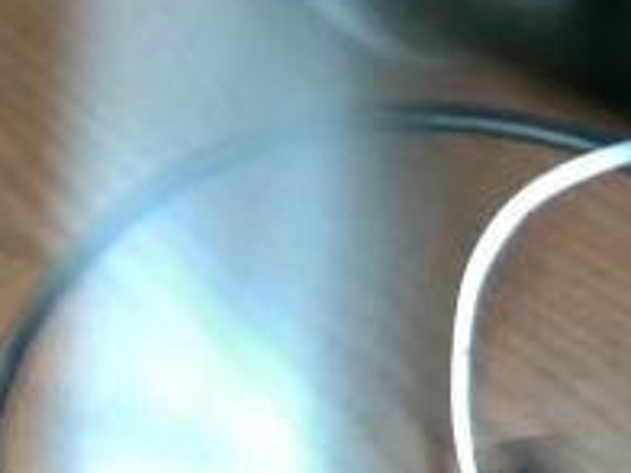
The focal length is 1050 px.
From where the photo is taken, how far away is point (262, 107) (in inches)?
11.13

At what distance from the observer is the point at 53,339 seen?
0.996 ft

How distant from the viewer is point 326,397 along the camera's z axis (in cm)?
24.6

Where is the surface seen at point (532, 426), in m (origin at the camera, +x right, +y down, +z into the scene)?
(0.045, 0.039, 0.216)

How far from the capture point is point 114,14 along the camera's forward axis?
0.328m

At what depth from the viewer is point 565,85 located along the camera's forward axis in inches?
9.16

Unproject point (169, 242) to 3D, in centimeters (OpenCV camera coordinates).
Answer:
(-3.9, 0.1, 28.8)

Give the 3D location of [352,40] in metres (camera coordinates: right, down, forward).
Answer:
(0.010, -0.052, 0.271)

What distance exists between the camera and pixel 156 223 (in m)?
0.293

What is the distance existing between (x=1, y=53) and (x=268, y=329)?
158mm

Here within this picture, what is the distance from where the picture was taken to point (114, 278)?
296 mm

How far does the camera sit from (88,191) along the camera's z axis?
31.2cm

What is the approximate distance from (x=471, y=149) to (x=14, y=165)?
0.526ft

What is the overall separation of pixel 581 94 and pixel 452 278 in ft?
0.165

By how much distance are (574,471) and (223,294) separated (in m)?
0.104

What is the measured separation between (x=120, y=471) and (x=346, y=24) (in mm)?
130

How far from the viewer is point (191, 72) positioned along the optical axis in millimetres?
301
